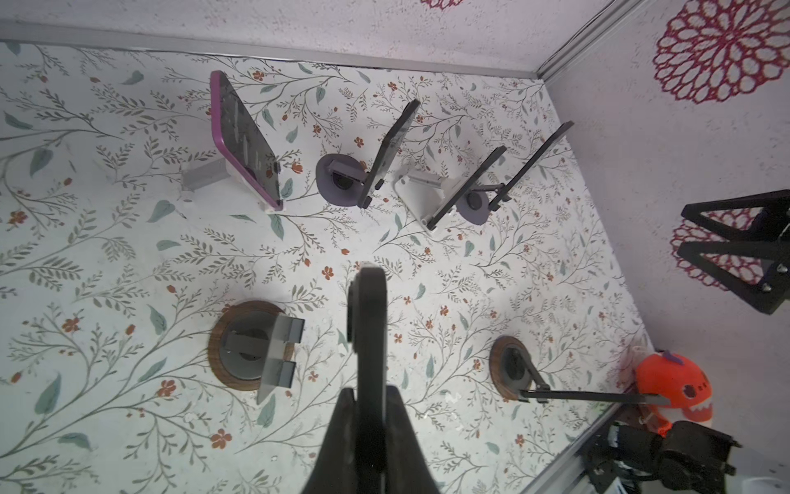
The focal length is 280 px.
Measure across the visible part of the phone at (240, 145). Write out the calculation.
True size ≈ 14.6 cm
Edges: (210, 94), (279, 210)
Apparent size = √((279 − 210)² + (210 − 94)²) = 135 px
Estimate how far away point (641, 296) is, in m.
0.691
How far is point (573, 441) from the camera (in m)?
0.485
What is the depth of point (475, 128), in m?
0.584
